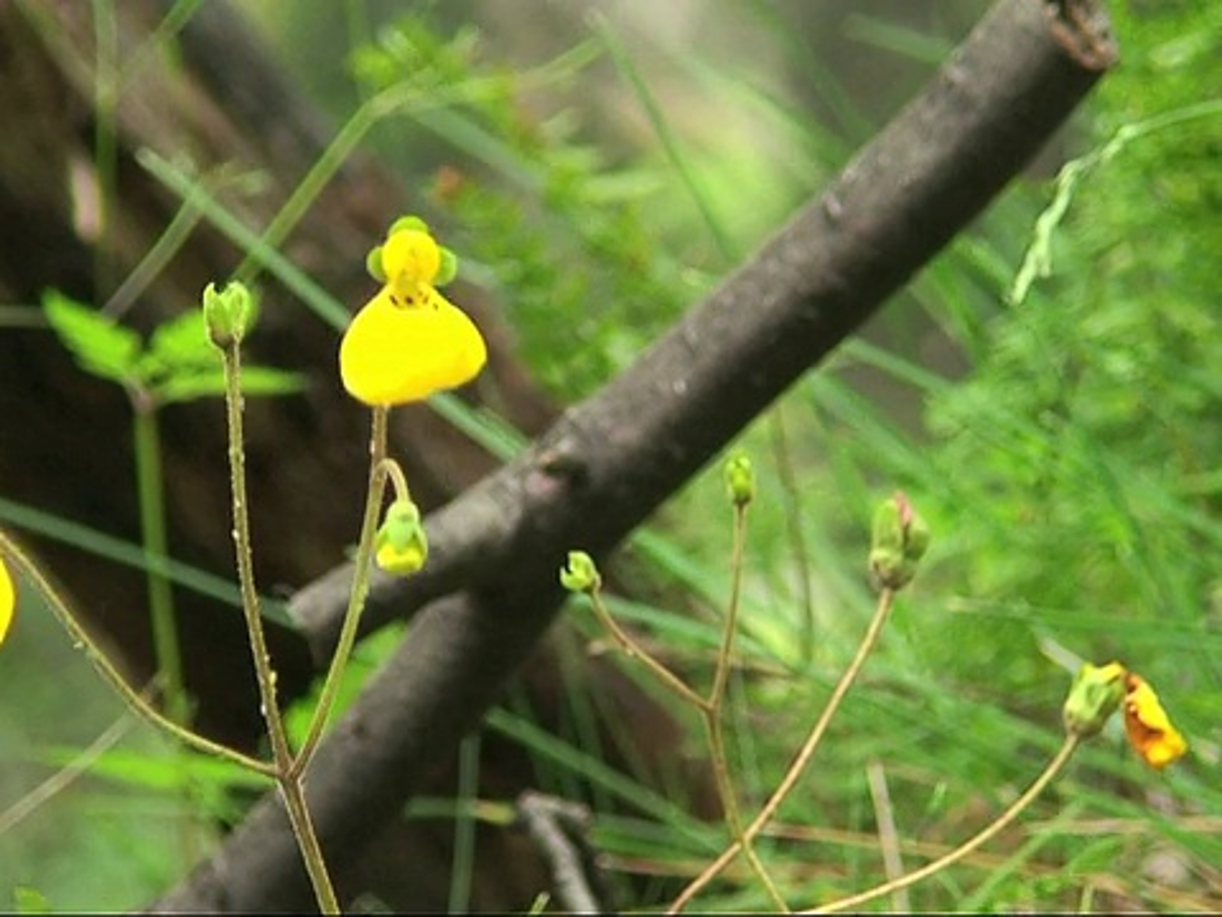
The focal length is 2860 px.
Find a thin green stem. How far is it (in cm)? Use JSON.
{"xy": [357, 584], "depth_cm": 26.7}
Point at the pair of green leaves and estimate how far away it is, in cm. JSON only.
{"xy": [154, 357], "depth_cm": 38.9}
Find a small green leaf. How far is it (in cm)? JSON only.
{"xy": [92, 337], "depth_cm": 37.9}
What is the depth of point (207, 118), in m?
0.45
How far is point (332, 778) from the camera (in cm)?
35.3
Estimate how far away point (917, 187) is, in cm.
32.5
